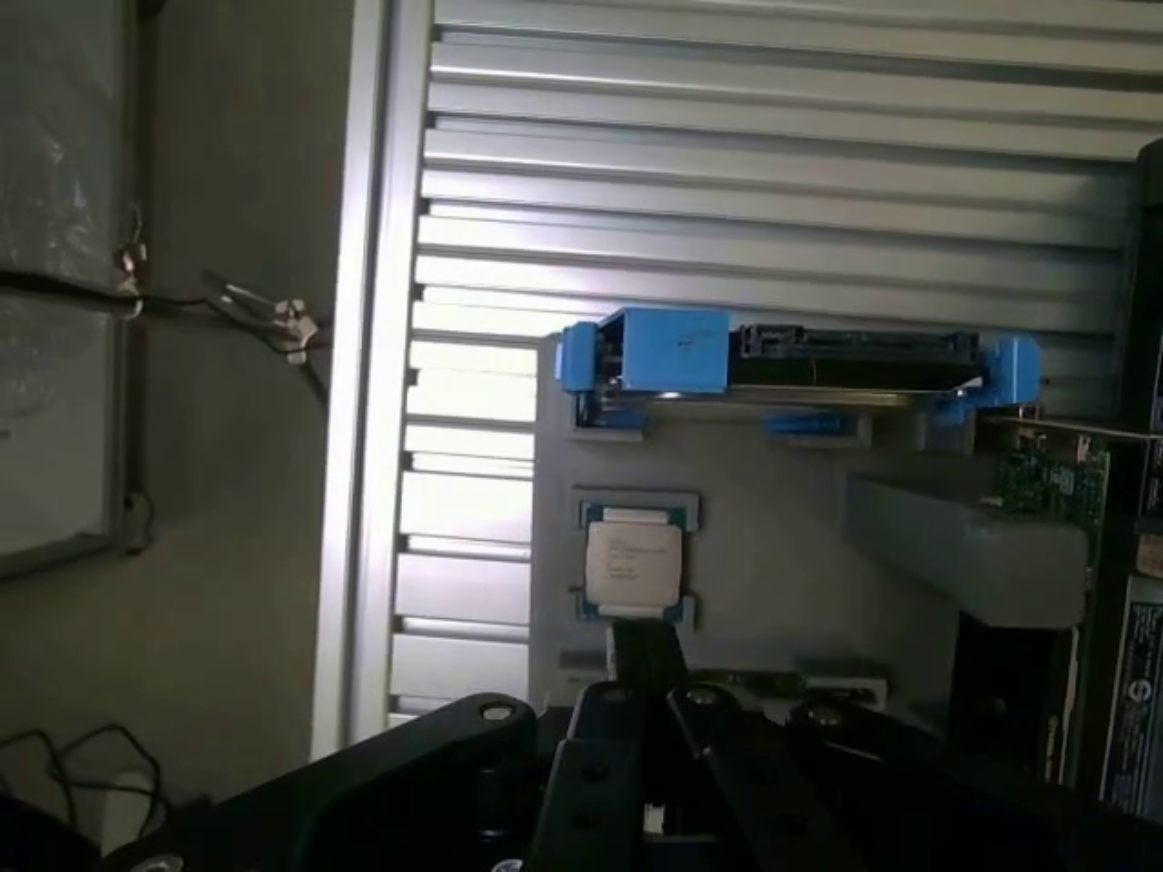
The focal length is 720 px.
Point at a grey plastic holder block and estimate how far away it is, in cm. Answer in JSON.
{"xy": [1011, 571], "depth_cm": 19.5}
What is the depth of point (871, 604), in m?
0.332
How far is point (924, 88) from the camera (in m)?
0.329
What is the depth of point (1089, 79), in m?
0.327
